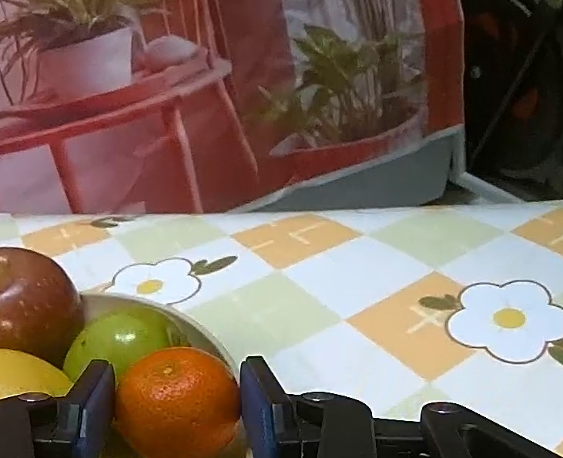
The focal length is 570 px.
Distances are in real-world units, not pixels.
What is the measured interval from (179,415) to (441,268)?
180 mm

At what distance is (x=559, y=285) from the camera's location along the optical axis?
0.247 metres

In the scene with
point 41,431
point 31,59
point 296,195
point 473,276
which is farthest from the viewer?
point 296,195

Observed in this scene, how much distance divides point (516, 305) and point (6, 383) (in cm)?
20.6

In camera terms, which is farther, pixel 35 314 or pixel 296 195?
pixel 296 195

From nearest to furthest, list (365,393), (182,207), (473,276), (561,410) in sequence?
(561,410)
(365,393)
(473,276)
(182,207)

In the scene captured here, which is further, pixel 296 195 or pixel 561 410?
pixel 296 195

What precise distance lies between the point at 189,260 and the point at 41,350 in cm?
13.1

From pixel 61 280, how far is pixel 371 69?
901 millimetres

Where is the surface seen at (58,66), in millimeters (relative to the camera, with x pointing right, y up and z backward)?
(-315, 238, -764)

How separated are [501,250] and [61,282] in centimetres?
20.9

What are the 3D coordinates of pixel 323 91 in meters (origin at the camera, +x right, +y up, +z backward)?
(0.079, 0.240, -0.994)

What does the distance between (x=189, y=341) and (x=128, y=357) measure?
0.030 metres

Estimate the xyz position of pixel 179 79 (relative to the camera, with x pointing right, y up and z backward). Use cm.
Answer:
(-15.4, 23.1, -86.1)

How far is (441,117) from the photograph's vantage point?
114.0cm

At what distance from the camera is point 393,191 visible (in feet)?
3.804

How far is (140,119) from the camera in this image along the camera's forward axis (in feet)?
2.798

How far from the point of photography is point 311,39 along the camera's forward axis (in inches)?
37.22

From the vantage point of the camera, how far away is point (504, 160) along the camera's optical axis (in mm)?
1217

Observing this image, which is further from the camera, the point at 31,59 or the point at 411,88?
the point at 411,88

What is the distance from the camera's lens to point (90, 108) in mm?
809

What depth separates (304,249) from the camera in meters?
0.311

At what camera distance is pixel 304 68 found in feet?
3.150
